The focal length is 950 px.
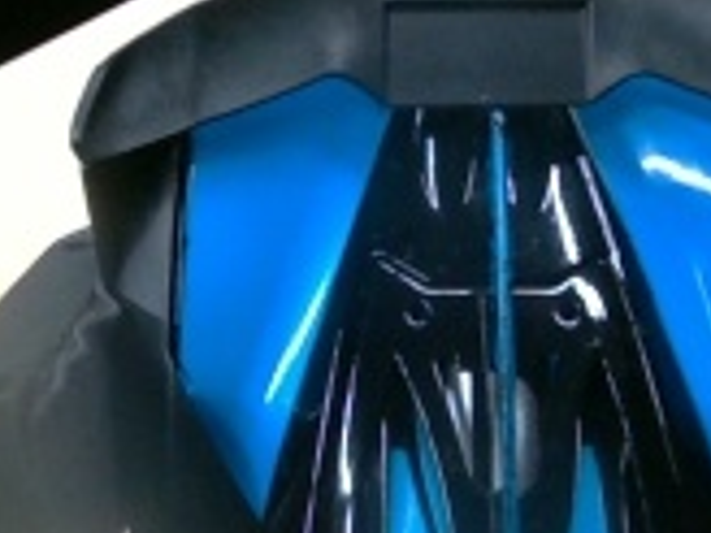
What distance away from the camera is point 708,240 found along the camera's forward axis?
2.96 inches

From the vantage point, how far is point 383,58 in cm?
7.0

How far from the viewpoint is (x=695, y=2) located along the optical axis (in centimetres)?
6.8

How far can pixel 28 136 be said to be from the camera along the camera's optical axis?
48.4 cm

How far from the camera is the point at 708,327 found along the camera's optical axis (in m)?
0.08

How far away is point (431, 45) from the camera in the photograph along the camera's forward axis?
0.228 feet

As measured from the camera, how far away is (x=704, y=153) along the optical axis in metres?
0.07

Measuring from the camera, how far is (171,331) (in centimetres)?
7.3

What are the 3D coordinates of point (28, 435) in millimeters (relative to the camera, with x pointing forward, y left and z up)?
(59, 20, -10)

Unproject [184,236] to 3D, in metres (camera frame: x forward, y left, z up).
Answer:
(0.074, 0.013, 0.002)

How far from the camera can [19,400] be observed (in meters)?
0.06
